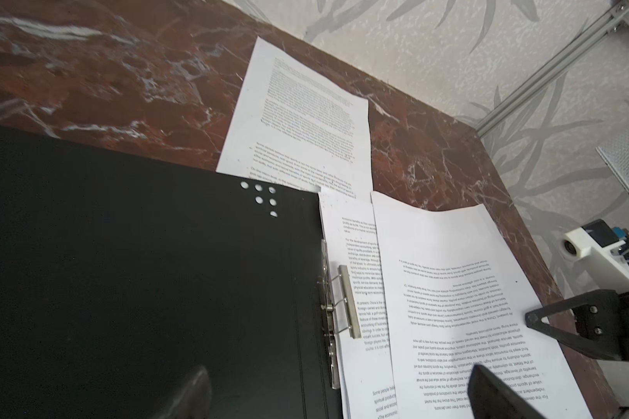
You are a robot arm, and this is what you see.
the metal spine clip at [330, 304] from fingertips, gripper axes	left: 6 mm; down: 90 mm; forward: 142 mm
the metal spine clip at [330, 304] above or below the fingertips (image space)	above
